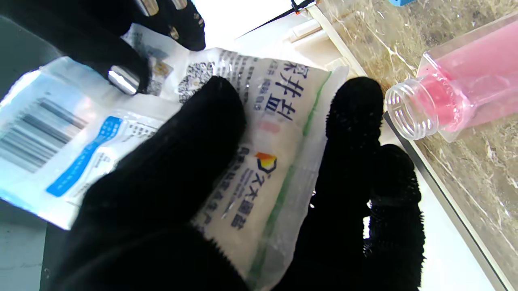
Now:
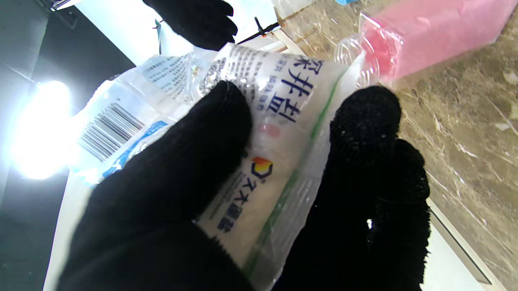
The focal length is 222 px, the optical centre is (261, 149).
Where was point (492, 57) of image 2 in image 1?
out of view
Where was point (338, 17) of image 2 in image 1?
[386, 11]
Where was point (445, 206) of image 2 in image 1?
[481, 228]
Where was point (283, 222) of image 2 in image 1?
moved
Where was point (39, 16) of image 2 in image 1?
out of view
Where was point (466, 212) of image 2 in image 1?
[504, 242]
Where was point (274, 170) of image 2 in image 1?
moved
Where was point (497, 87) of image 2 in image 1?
out of view
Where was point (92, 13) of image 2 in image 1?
out of view
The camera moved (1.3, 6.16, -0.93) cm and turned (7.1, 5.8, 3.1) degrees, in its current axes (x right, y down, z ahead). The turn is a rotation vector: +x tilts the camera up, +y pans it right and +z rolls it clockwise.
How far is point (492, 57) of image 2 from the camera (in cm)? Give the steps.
Match in image 1: out of view, so can't triangulate
Estimated depth: about 20.2 cm
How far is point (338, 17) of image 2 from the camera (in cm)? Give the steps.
Match in image 1: (386, 11)
Lens distortion: small
With the camera's turn undone = (386, 11) rotated by (-7.1, -5.8, -3.1) degrees = (345, 47)
Disparity in y = 47 - 17 = 30 px
Pixels from centre = 47 - 149 = -102 px
Depth = (focal length * move down - pixels from centre * move ahead) / disparity = (222 * 6.16 - (-102) * (-0.93)) / 30 = (1367.52 - 94.86) / 30 = 1272.66 / 30 = 42.4 cm
